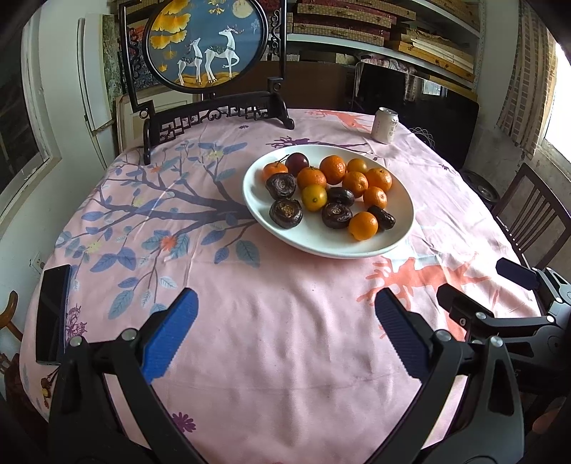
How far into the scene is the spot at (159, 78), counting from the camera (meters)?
It's about 0.352 meters away.
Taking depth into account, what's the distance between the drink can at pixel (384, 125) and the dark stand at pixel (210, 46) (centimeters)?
Roughly 47.4 centimeters in a straight line.
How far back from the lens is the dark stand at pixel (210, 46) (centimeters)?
Depth: 36.2 centimeters.
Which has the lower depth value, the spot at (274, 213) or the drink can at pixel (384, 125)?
I'd say the spot at (274, 213).
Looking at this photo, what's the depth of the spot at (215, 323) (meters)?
Roughly 0.197 meters.
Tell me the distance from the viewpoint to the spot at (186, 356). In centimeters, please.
Its depth is about 16.9 centimeters.
